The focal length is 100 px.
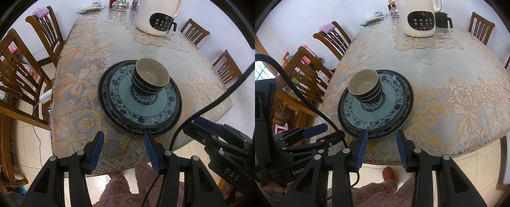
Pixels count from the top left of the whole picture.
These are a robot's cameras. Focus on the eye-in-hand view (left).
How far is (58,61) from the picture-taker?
0.211 metres

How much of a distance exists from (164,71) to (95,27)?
39.0 centimetres

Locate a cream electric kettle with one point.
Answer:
(157, 16)

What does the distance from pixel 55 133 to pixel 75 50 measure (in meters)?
0.245

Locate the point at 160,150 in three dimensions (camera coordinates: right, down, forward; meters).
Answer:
(0.034, 0.038, 0.080)

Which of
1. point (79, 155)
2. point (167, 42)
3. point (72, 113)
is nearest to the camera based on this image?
point (79, 155)

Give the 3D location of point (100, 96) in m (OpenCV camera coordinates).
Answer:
(-0.038, -0.021, 0.161)

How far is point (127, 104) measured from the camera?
0.170 metres

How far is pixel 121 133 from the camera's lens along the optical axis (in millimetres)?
164

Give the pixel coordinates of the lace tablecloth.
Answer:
(80, 89)

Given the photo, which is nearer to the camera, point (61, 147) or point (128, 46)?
point (61, 147)

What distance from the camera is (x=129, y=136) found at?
16.4 cm

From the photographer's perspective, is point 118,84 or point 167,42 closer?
point 118,84

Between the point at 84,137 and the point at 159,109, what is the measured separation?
14.4cm

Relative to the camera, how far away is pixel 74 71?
20.1cm

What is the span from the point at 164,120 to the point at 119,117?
79mm

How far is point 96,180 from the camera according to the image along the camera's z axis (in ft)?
2.282

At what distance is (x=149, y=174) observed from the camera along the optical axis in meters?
0.389

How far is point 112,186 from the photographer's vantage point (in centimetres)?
36.6
